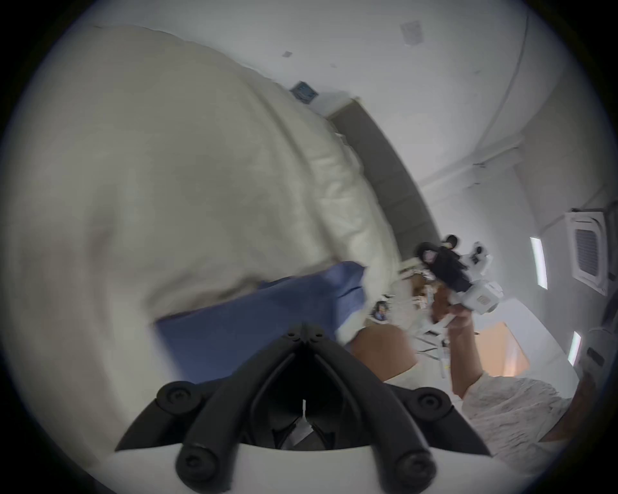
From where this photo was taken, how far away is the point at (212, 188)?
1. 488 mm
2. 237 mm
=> 2
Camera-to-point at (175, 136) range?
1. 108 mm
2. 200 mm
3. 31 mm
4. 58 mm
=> 2
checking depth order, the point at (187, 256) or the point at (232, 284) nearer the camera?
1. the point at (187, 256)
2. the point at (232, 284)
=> 1
